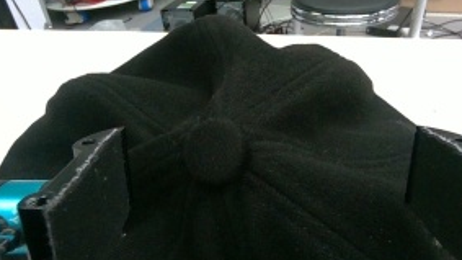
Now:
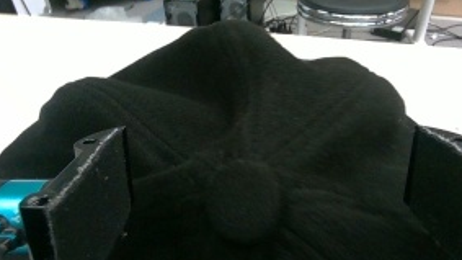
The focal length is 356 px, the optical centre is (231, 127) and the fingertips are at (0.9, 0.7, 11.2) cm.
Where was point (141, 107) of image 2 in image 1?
[134, 93]
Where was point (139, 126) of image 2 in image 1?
[133, 109]
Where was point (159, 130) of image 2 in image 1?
[150, 111]
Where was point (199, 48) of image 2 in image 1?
[184, 41]
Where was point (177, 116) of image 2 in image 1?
[165, 99]
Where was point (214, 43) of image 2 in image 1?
[196, 35]
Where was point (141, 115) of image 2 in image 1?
[134, 100]
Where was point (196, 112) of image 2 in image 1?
[182, 94]
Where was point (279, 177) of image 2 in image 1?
[243, 131]
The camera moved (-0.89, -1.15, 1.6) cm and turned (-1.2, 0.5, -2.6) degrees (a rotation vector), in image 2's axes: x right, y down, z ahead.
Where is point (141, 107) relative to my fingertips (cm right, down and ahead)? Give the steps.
In image 1: (134, 93)
Lens distortion: small
Corrected for the turn = (134, 93) rotated by (1.2, -0.5, 2.6) degrees = (132, 81)
Parallax in y = 81 - 107 = -26 px
Pixels from centre = 81 - 127 = -46 px
Depth = (focal length × move down - pixels from centre × move ahead) / parallax = (356 × (-1.15) - (-46) × 1.6) / (-26) = (-409.4 - (-73.6)) / (-26) = -335.8 / (-26) = 12.9 cm
Right of the camera = (x - centre x) × depth / focal length = (141 - 231) × 12.9 / 356 = -3.3 cm
Down from the camera = (y - centre y) × depth / focal length = (107 - 127) × 12.9 / 356 = -0.7 cm
From the fingertips = (right, down, depth) - fingertips = (-3.3, -0.7, 12.9) - (0.9, 0.7, 11.2) = (-4.2, -1.4, 1.7) cm
If I closed now, would that point be between the fingertips? no
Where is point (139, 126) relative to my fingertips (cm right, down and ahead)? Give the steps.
In image 1: (133, 109)
Lens distortion: small
Corrected for the turn = (133, 109) rotated by (1.2, -0.5, 2.6) degrees = (131, 97)
Parallax in y = 97 - 126 = -29 px
Pixels from centre = 97 - 127 = -30 px
Depth = (focal length × move down - pixels from centre × move ahead) / parallax = (356 × (-1.15) - (-30) × 1.6) / (-29) = (-409.4 - (-48)) / (-29) = -361.4 / (-29) = 12.5 cm
Right of the camera = (x - centre x) × depth / focal length = (139 - 231) × 12.5 / 356 = -3.2 cm
Down from the camera = (y - centre y) × depth / focal length = (126 - 127) × 12.5 / 356 = 0.0 cm
From the fingertips = (right, down, depth) - fingertips = (-3.2, 0.0, 12.5) - (0.9, 0.7, 11.2) = (-4.1, -0.7, 1.3) cm
If I closed now, would that point be between the fingertips? maybe
